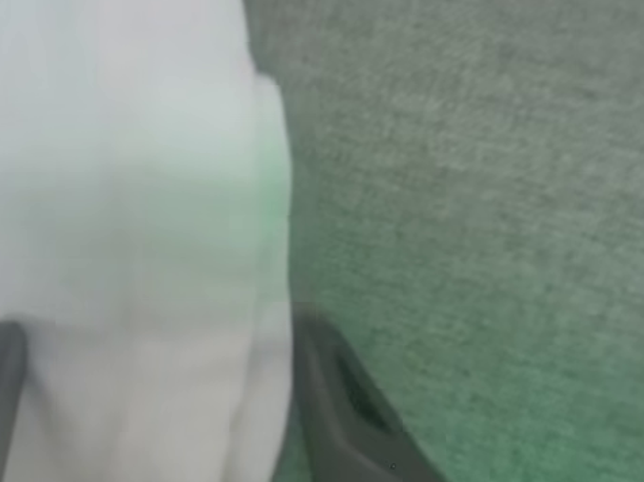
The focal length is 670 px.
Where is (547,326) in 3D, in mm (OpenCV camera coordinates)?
(28, 11, 99)

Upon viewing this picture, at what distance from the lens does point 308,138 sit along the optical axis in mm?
94

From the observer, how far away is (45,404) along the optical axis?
0.297 feet

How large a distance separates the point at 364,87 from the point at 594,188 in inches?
1.27

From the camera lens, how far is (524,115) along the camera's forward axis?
3.85 inches

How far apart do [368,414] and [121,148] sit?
0.05m

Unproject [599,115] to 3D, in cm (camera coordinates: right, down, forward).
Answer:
(3.5, -1.7, 9.9)

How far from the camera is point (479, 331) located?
98mm

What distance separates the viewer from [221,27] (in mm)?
89

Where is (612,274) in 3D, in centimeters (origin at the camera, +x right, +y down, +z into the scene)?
(3.6, 0.4, 9.9)

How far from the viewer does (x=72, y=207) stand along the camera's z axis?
0.09 meters

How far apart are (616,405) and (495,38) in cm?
5.1

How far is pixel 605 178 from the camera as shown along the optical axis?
99 millimetres

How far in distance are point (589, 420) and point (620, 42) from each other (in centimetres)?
5.0

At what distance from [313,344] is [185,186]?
0.089ft

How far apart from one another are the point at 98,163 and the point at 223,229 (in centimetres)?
2.0

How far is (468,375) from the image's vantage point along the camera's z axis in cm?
9.8

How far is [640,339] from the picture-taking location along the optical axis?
100 millimetres
